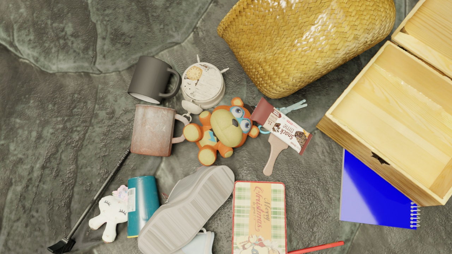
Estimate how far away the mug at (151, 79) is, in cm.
73.0
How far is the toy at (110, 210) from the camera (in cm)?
71.1
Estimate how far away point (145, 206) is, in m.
0.657
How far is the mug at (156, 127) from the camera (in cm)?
70.8
